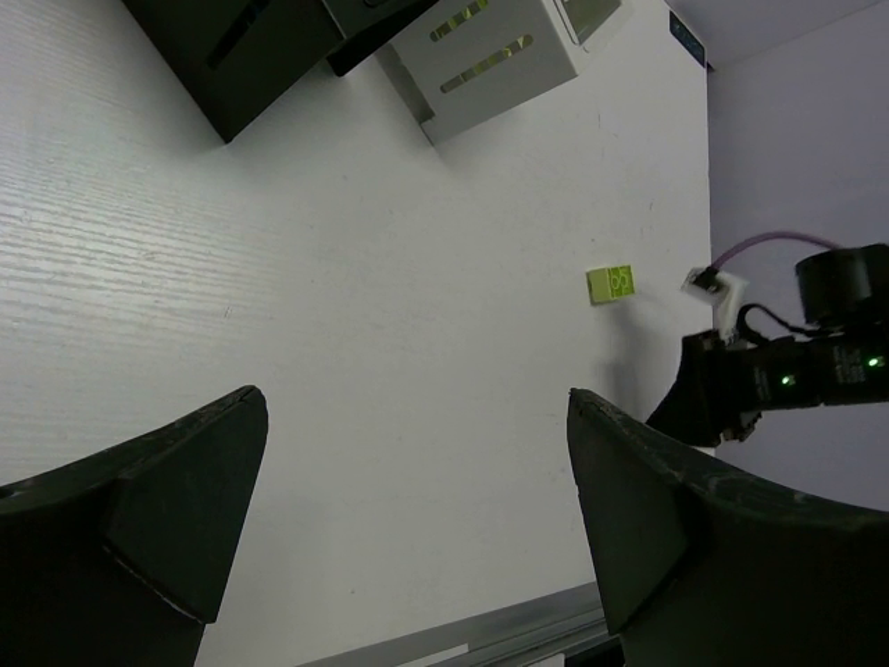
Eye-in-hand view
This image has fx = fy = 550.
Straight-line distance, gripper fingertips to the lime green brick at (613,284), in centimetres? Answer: 43 centimetres
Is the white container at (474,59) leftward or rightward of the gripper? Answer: right
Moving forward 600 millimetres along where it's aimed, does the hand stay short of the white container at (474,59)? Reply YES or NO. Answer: NO
